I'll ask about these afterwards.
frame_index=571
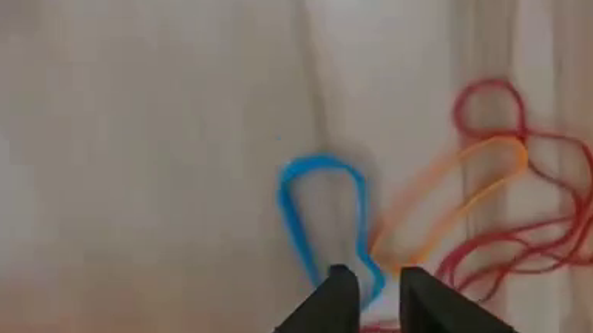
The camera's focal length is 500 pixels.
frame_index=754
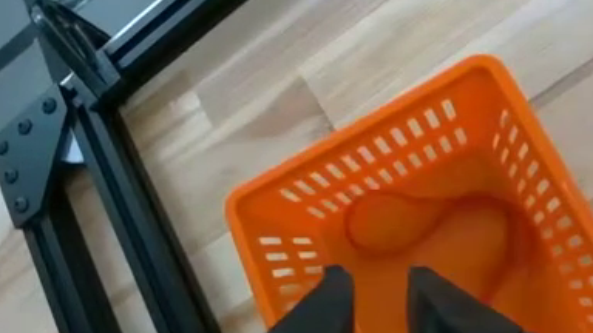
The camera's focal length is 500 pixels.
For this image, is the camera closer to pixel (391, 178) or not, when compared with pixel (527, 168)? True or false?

false

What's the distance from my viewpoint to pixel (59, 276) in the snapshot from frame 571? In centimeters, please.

19.7cm

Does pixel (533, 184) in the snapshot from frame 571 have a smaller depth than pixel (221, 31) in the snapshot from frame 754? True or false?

true

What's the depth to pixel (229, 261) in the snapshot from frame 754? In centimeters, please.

25.2cm

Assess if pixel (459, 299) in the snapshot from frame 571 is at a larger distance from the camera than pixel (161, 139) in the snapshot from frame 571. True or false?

false

